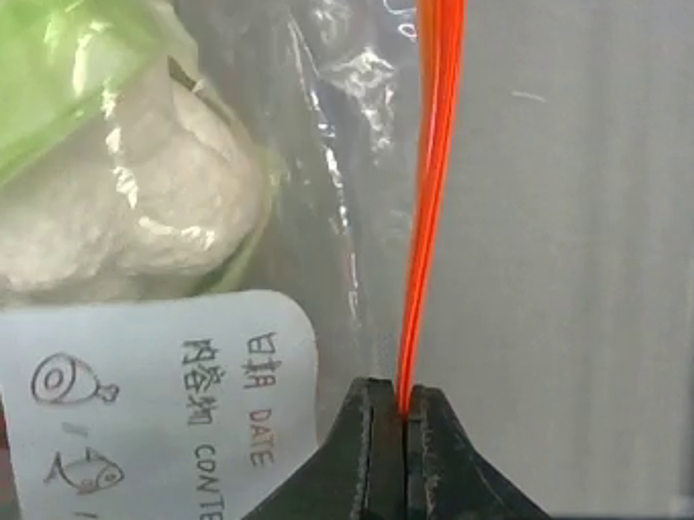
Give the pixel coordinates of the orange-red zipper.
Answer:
(433, 96)

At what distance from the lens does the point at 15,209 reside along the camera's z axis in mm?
152

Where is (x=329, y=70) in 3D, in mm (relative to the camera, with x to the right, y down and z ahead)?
(-4, -54, 232)

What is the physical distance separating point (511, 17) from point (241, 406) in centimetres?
14.7

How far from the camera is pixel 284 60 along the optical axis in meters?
0.231

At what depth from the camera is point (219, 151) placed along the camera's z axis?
0.560ft

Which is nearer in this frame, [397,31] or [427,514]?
[427,514]

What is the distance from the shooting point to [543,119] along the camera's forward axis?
0.235 meters

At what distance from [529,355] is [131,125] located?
14.1cm

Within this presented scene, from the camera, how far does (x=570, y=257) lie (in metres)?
0.241

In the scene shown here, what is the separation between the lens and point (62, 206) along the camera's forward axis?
154 millimetres

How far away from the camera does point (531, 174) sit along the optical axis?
23.8cm

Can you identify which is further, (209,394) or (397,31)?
(397,31)

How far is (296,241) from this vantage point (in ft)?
0.772

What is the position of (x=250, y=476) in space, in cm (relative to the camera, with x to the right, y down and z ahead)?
(-1.7, 3.9, 14.6)

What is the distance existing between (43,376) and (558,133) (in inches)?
6.31

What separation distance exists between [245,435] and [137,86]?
69mm
